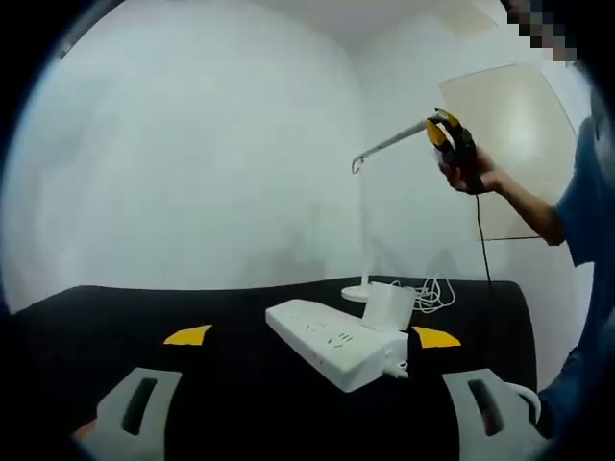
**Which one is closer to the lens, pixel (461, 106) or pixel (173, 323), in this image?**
pixel (173, 323)

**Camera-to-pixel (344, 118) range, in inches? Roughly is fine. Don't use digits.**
thirty-seven inches

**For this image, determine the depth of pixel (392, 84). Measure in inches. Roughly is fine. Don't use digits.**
thirty-two inches

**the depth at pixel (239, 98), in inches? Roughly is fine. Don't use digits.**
twenty-four inches

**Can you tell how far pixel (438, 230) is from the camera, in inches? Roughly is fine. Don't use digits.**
twenty-seven inches

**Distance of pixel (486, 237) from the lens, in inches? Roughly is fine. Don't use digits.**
twenty-one inches

